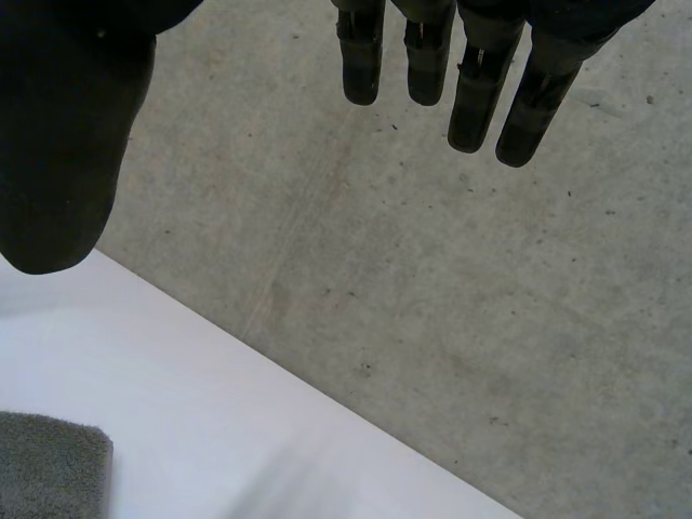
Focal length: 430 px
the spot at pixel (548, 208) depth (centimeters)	59
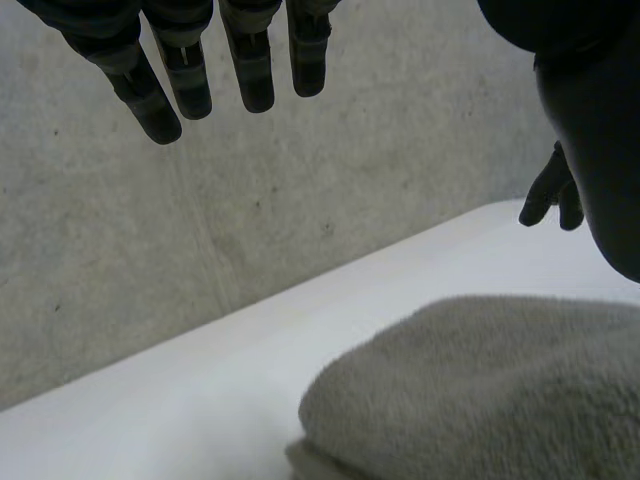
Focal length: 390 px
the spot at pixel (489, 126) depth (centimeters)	87
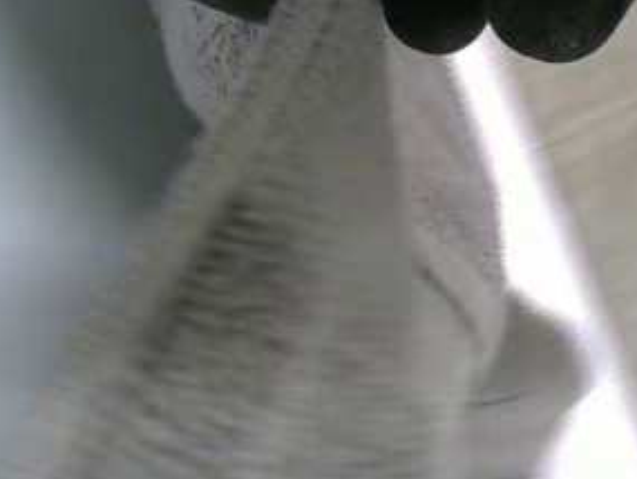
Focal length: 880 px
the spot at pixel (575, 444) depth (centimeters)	48
